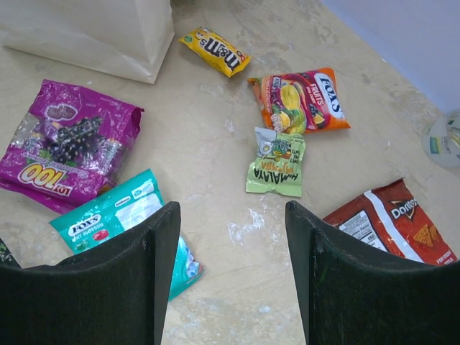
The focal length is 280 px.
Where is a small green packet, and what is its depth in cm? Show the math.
Location: (275, 172)
Opposite edges: (273, 191), (279, 133)
Apparent size = √((279 − 273)² + (191 − 133)²) = 58 px
Real size ≈ 9.1 cm
Depth = focal length × real size ÷ apparent size = 280 × 9.1 ÷ 58 = 43.9 cm
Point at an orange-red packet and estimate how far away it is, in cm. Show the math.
Location: (299, 103)
Opposite edges: (261, 108), (337, 97)
Apparent size = √((337 − 261)² + (108 − 97)²) = 77 px
Real size ≈ 12.9 cm
Depth = focal length × real size ÷ apparent size = 280 × 12.9 ÷ 77 = 46.9 cm
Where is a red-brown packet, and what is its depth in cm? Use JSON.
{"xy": [385, 217], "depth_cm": 43.6}
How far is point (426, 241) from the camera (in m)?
0.43
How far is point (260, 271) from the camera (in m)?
0.40
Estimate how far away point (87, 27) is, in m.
0.38
